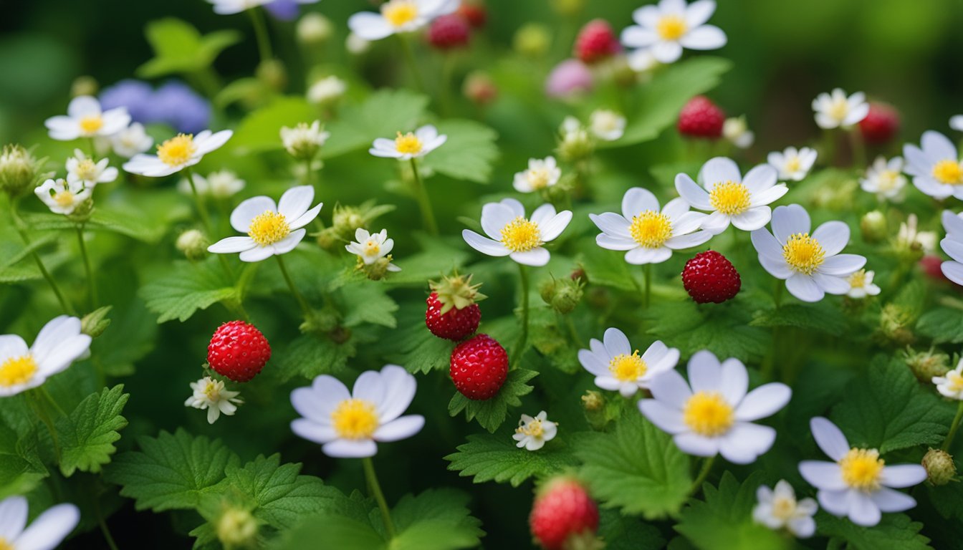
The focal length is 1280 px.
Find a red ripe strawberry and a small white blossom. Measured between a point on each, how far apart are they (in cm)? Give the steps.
Red ripe strawberry: pixel (453, 307), depth ≈ 25.9 cm
Small white blossom: pixel (213, 399), depth ≈ 26.8 cm
Offset in the image plane ≈ 5.4 cm
Depth offset = 26.8 - 25.9 = 0.9 cm
Straight-line distance = √(offset in the image plane² + depth offset²) = √(5.4² + 0.9²) = 5.5 cm
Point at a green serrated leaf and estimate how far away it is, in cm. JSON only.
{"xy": [170, 470], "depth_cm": 26.4}
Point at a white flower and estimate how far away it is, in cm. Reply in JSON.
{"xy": [716, 409], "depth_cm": 23.5}
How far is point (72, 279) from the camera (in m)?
0.32
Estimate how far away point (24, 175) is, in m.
0.28
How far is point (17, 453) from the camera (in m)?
0.26
